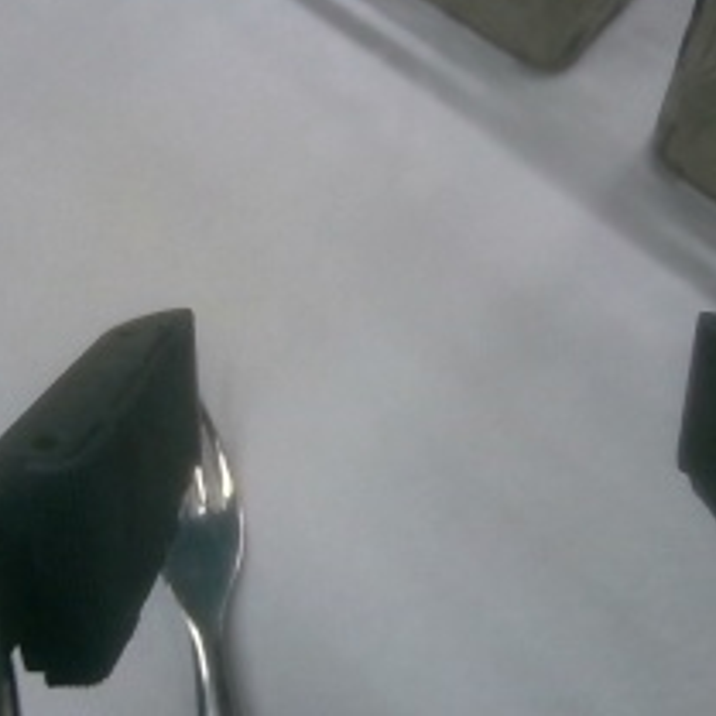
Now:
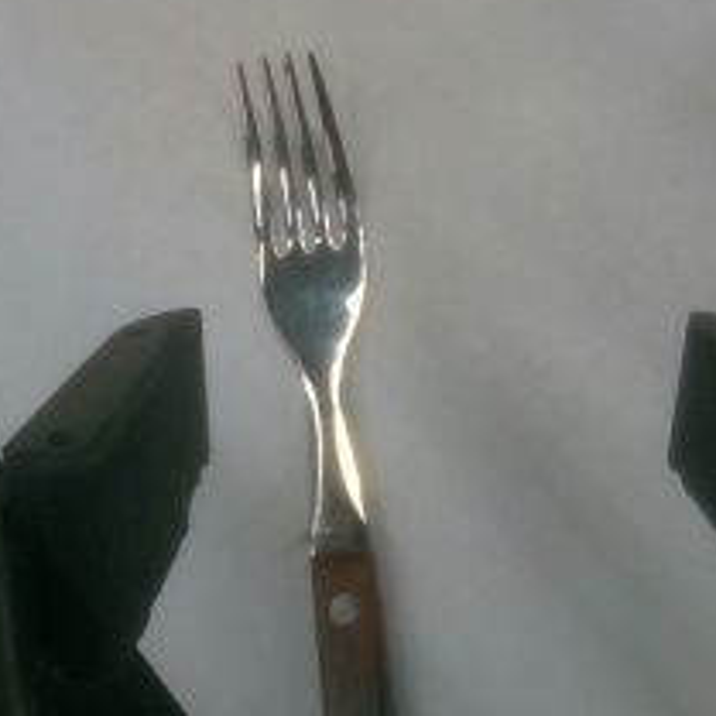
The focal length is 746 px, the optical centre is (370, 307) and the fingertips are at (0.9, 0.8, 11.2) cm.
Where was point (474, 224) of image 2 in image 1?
[332, 480]
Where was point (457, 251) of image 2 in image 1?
[319, 506]
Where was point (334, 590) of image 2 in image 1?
out of view
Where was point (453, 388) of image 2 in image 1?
[323, 628]
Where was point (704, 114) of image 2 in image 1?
[520, 359]
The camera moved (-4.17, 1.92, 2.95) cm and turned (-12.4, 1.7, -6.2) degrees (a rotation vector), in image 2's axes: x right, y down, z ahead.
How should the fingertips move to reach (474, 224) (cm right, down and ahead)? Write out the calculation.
Match in image 1: (332, 480)
Lens distortion: small
Corrected for the turn = (332, 480) rotated by (12.4, -1.7, 6.2) degrees = (302, 310)
Disparity in x = 302 - 474 = -172 px
Pixels from centre = 302 - 370 = -68 px
Depth = (focal length * move right - pixels from centre * move ahead) / disparity = (746 * (-4.17) - (-68) * 2.95) / (-172) = (-3110.82 - (-200.6)) / (-172) = -2910.22 / (-172) = 16.9 cm
Right of the camera = (x - centre x) * depth / focal length = (474 - 370) * 16.9 / 746 = 2.4 cm
Down from the camera = (y - centre y) * depth / focal length = (224 - 307) * 16.9 / 746 = -1.9 cm
Offset = (right, down, depth) - fingertips = (2.4, -1.9, 16.9) - (0.9, 0.8, 11.2) = (1.5, -2.7, 5.7) cm
Between the fingers? no
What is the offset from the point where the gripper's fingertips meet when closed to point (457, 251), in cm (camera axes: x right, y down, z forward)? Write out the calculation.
Match in image 1: (319, 506)
Lens distortion: small
Corrected for the turn = (319, 506) rotated by (12.4, -1.7, 6.2) degrees = (287, 333)
Disparity in x = 287 - 457 = -170 px
Pixels from centre = 287 - 370 = -83 px
Depth = (focal length * move right - pixels from centre * move ahead) / disparity = (746 * (-4.17) - (-83) * 2.95) / (-170) = (-3110.82 - (-244.85)) / (-170) = -2865.97 / (-170) = 16.9 cm
Right of the camera = (x - centre x) * depth / focal length = (457 - 370) * 16.9 / 746 = 2.0 cm
Down from the camera = (y - centre y) * depth / focal length = (251 - 307) * 16.9 / 746 = -1.3 cm
Offset = (right, down, depth) - fingertips = (2.0, -1.3, 16.9) - (0.9, 0.8, 11.2) = (1.1, -2.1, 5.7) cm
Between the fingers? no
